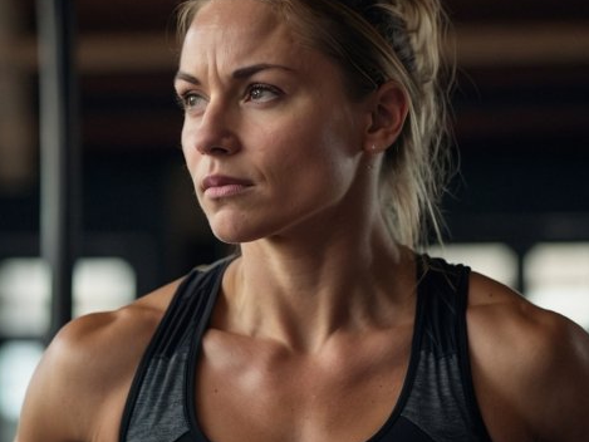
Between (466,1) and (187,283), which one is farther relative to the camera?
(466,1)

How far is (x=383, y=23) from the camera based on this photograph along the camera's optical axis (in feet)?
7.79

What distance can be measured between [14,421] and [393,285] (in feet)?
36.9

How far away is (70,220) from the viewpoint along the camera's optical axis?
2.74 meters

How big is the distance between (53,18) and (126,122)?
10.6 metres

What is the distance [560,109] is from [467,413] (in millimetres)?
11094

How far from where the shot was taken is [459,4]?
11.4 metres

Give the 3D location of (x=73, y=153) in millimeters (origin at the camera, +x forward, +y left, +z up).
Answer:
(2773, 293, 89)

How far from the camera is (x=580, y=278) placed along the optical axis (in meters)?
12.7

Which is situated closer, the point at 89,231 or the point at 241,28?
the point at 241,28

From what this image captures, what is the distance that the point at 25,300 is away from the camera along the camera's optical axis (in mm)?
13142

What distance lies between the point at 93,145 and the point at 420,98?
11.2 meters

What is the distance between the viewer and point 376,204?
2.42 metres

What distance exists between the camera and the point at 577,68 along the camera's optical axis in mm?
12557

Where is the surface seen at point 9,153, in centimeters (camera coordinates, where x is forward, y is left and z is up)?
(1275, 174, 41)

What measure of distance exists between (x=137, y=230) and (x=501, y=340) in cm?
1119

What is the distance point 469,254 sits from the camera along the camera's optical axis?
12.7 metres

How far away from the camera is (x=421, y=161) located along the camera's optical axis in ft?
8.50

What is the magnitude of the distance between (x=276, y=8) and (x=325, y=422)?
0.44 metres

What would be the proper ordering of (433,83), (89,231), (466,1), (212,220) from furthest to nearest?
(89,231)
(466,1)
(433,83)
(212,220)

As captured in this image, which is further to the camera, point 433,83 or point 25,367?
point 25,367

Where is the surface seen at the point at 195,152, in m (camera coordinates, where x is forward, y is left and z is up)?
(2.20, 0.10, 0.07)

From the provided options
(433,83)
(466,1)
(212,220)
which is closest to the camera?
(212,220)
